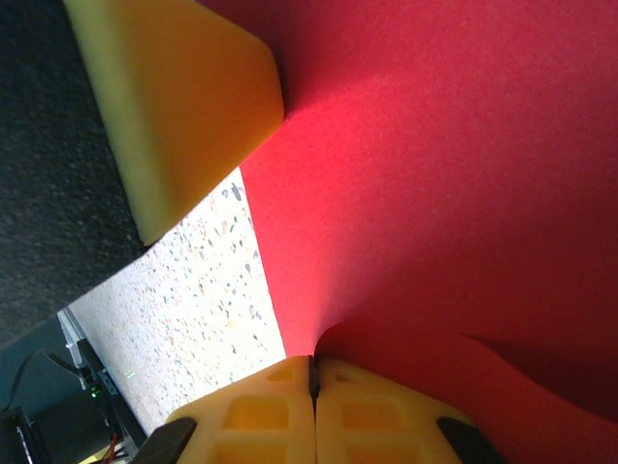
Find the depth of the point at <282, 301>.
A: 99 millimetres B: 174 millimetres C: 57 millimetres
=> A: 99 millimetres
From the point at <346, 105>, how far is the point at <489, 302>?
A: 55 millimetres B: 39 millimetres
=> B: 39 millimetres
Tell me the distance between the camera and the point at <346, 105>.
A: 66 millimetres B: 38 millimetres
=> A: 66 millimetres
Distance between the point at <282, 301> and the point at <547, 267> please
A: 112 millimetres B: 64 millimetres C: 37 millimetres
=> B: 64 millimetres
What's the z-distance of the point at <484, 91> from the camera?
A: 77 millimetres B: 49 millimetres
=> B: 49 millimetres
